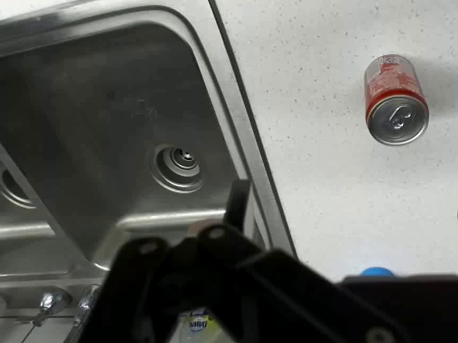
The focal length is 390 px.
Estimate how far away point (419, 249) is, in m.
0.583
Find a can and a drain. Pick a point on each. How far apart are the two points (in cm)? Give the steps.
Can: pixel (396, 106), depth ≈ 35.8 cm
Drain: pixel (175, 167), depth ≈ 75.3 cm
Gap in the image plane ≈ 32.1 cm
Depth gap = 75.3 - 35.8 = 39.5 cm
Distance = √(gap in the image plane² + depth gap²) = √(32.1² + 39.5²) = 50.9 cm
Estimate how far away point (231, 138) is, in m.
0.524
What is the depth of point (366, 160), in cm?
51.1
